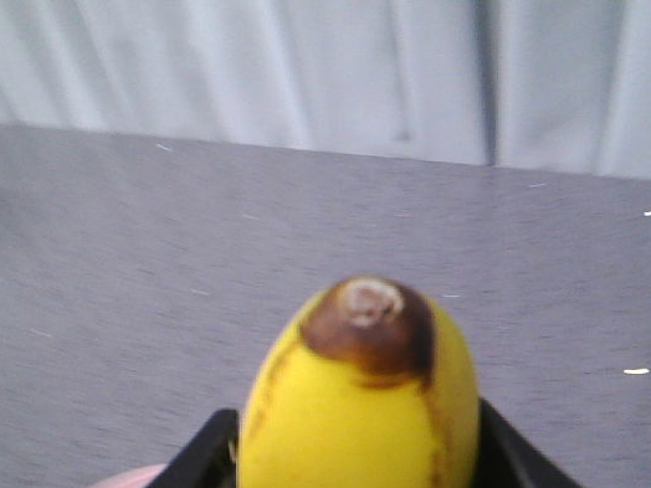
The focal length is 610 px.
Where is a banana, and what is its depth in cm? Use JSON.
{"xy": [357, 456], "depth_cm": 8.4}
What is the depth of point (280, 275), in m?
0.568
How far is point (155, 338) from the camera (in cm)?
53.1
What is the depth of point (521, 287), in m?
0.498
